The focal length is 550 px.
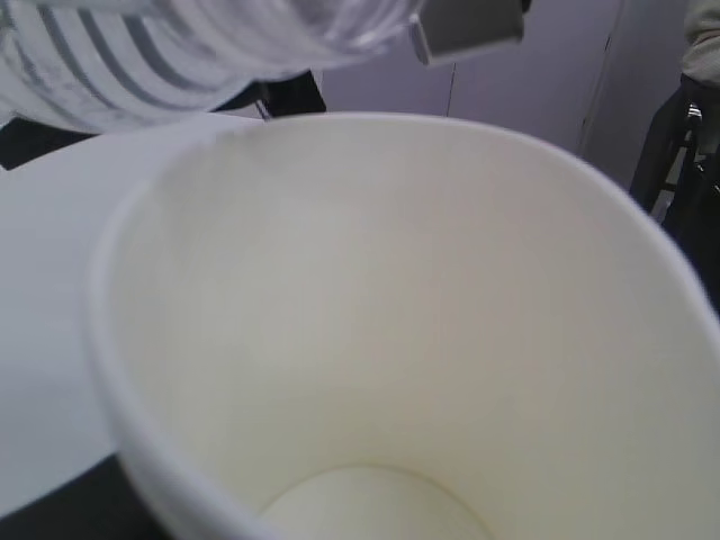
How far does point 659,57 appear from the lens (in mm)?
1268

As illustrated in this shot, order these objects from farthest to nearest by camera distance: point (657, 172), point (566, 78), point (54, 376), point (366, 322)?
point (566, 78), point (657, 172), point (54, 376), point (366, 322)

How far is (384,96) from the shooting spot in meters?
1.395

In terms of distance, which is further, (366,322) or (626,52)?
(626,52)

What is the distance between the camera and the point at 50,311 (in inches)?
12.76

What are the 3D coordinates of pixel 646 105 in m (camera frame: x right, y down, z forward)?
(0.681, -0.349, 1.329)

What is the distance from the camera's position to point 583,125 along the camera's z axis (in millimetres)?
1399

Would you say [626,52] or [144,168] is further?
[626,52]

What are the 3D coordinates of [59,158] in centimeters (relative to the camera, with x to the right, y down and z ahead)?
(-27.0, -8.4, 50.0)

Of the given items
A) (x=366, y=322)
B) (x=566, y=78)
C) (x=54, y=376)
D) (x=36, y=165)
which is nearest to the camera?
(x=366, y=322)

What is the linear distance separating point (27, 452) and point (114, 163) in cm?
31.2

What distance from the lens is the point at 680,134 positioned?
3.098 feet

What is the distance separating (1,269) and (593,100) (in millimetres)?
1335

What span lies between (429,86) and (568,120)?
36.1 cm

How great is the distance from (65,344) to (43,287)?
0.061m

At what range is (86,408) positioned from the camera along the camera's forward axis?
0.873 ft

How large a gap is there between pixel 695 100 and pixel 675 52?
1.474 feet

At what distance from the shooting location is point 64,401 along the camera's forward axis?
269 mm

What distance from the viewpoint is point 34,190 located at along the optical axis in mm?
446

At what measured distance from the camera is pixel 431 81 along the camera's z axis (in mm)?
1385

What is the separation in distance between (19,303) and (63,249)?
0.194 feet

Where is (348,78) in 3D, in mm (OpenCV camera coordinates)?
(-29, -424, 1355)

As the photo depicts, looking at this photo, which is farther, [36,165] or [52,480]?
[36,165]
